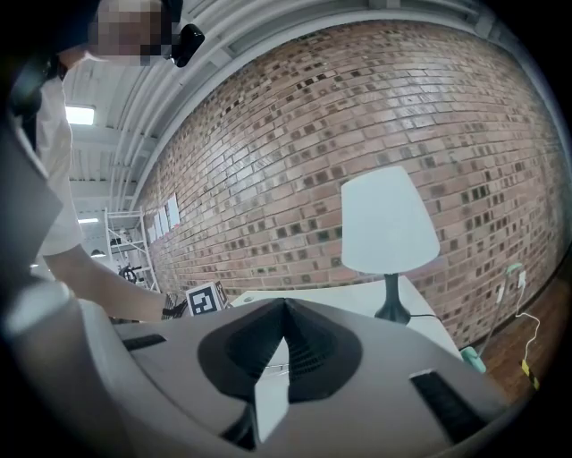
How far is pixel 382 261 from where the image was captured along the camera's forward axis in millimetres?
182

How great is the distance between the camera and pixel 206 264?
2.877ft

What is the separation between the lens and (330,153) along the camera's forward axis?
19.88 inches

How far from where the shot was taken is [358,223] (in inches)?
9.16

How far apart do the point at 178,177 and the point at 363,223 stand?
1376 mm

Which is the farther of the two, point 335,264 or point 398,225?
point 335,264

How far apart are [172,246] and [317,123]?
4.998 ft

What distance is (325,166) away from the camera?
1.703ft

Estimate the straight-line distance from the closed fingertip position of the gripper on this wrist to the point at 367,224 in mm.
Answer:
194

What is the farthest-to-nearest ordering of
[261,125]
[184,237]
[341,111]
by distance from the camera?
[184,237], [261,125], [341,111]

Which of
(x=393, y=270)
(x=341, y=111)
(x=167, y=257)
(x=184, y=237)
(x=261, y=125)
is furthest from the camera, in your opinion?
(x=167, y=257)

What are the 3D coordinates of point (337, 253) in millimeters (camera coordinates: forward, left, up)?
(536, -217, -110)

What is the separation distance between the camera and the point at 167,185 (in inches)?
41.54

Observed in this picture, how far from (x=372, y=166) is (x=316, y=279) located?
0.53 m

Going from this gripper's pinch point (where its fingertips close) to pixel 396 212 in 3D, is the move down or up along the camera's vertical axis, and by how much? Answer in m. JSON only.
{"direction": "up", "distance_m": 0.077}

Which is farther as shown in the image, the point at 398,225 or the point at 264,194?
the point at 264,194

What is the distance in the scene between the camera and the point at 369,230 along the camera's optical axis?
0.21 meters

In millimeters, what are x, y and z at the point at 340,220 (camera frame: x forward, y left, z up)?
(518, -223, 28)

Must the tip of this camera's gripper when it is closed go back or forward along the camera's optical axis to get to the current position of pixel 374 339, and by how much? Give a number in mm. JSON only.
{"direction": "back", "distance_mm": 65}

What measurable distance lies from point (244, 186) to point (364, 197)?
0.61m

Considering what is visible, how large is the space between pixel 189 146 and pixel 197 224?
0.67 m

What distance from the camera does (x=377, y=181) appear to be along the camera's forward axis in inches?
8.09

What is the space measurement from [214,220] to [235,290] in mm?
466

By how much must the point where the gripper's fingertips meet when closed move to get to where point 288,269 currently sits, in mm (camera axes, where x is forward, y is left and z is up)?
(526, -20, -151)

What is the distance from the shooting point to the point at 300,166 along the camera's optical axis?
561mm

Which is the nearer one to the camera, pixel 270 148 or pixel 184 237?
pixel 270 148

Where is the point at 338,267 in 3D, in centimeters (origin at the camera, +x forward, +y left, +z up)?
(53.9, -22.5, -17.3)
